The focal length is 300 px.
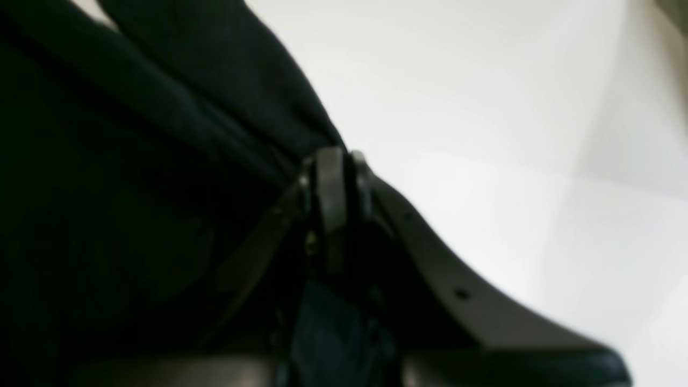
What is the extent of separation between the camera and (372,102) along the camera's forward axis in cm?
20.2

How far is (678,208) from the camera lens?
0.239m

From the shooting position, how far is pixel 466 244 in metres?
0.196

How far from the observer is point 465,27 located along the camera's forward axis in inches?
9.04

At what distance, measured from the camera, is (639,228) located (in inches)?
8.94

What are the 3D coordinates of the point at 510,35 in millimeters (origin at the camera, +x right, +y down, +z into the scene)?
(134, -128, 237)

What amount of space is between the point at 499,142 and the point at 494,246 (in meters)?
0.076

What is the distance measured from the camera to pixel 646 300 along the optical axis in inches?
8.49

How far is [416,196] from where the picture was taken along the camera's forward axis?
7.72 inches

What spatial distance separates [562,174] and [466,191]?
0.084 m

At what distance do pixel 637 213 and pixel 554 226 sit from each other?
0.082 meters

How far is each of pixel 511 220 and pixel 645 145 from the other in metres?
0.154

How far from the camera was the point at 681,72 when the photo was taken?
0.899 feet

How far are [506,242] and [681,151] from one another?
20.3cm

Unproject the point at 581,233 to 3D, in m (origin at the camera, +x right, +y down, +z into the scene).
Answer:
(0.175, 0.029, 0.216)

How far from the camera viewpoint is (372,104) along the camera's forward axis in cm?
20.2

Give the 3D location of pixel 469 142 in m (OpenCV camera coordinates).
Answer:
(0.089, -0.037, 0.211)

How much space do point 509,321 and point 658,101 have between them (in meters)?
0.343
